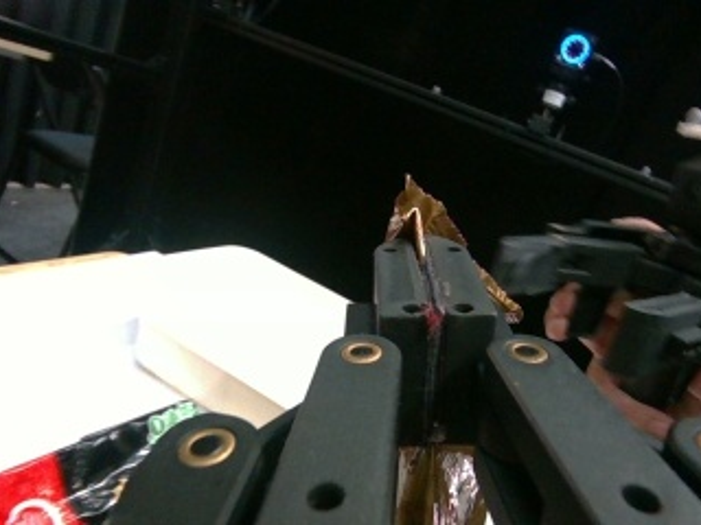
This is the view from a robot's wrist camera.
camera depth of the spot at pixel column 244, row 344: 49.0 cm
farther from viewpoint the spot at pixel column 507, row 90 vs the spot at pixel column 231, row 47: The spot at pixel column 231, row 47
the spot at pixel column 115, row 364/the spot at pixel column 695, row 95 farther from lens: The spot at pixel column 695, row 95
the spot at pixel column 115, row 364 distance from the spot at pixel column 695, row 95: 120.9 cm
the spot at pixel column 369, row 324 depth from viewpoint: 9.4 cm
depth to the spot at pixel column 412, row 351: 8.1 cm
